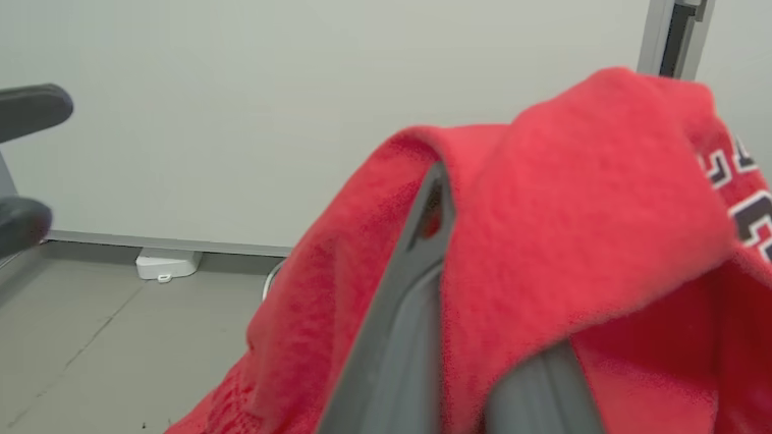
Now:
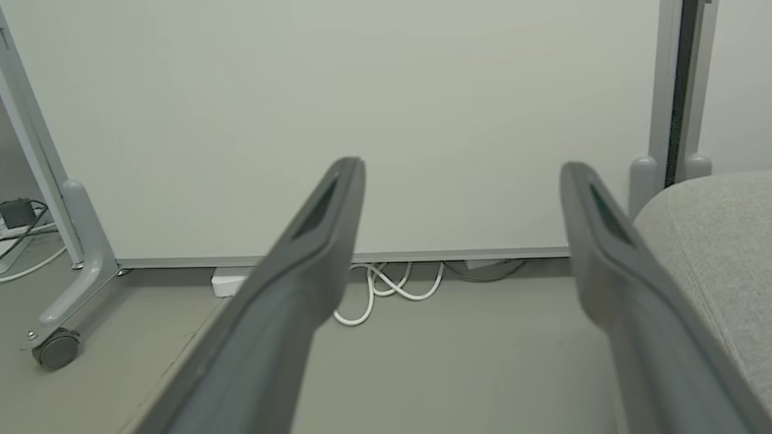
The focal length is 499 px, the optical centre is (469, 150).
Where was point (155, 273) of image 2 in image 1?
[78, 245]
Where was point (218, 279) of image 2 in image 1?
[143, 260]
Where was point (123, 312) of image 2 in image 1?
[36, 286]
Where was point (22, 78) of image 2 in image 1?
out of view
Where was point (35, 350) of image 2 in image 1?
out of view
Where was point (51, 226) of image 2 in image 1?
out of view
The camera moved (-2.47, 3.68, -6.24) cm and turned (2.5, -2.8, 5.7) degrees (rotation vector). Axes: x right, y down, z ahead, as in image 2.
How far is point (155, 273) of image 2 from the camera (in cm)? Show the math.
In image 1: (78, 245)
Lens distortion: too large to triangulate
Depth ≈ 98.5 cm
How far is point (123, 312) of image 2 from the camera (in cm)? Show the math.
In image 1: (36, 286)
Lens distortion: too large to triangulate
Depth ≈ 88.4 cm
